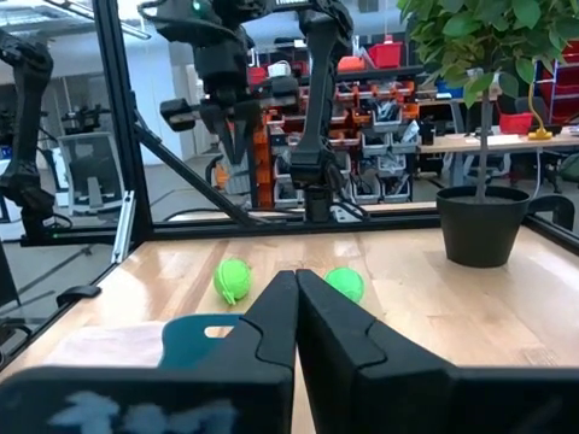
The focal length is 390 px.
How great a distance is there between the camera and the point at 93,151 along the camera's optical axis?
316.5 cm

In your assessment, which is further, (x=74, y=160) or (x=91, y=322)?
(x=74, y=160)

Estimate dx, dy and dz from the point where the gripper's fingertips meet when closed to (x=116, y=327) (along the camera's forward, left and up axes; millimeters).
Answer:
(316, 197, -106)

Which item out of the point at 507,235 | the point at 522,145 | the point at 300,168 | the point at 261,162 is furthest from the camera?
the point at 261,162

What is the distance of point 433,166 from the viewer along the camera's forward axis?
3664mm

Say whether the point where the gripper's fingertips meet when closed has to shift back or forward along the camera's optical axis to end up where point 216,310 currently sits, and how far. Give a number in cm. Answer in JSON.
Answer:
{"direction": "forward", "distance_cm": 38.3}

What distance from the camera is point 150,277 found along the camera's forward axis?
1.955ft

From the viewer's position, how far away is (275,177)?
8.786 feet

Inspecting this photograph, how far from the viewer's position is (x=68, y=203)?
10.709 ft

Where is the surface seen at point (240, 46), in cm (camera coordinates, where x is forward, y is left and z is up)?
(46.3, 5.9, 20.4)

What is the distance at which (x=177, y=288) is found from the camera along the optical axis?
0.554 metres

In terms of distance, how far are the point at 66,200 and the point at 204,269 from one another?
3.290 metres

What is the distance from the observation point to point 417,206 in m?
0.819

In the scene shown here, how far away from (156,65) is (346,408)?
4797 mm

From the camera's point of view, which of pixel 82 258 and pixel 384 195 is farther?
pixel 82 258

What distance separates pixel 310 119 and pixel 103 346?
0.515 m

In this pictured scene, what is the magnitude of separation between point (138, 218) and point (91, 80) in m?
4.388

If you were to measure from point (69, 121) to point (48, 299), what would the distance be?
2.079 metres

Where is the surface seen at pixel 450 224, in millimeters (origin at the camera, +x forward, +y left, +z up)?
(575, -226, -11)

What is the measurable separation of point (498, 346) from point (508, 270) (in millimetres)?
192

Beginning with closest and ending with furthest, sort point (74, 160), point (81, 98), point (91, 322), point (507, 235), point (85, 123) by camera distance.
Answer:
point (91, 322)
point (507, 235)
point (74, 160)
point (85, 123)
point (81, 98)

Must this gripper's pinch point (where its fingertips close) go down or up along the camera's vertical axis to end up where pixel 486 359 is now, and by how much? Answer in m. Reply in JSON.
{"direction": "down", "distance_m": 0.115}

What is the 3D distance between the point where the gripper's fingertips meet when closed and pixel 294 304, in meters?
0.028

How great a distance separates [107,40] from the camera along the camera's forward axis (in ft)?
2.171

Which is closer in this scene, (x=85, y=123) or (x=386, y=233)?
(x=386, y=233)

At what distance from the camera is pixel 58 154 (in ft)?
11.000

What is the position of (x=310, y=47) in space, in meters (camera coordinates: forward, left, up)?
(0.729, -0.037, 0.313)
